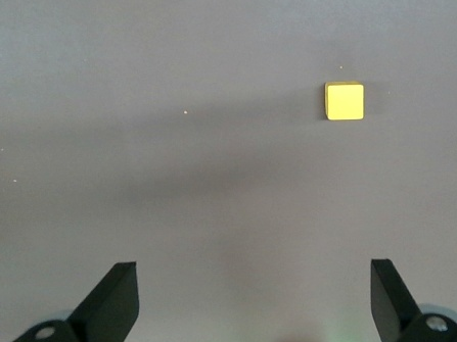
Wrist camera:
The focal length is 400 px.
<question>which way to nudge the arm for the yellow block, left or right</question>
<answer>My answer: right.</answer>
<question>Forward distance along the approach axis, fingertips to the yellow block?</question>
<answer>About 392 mm, forward only.</answer>
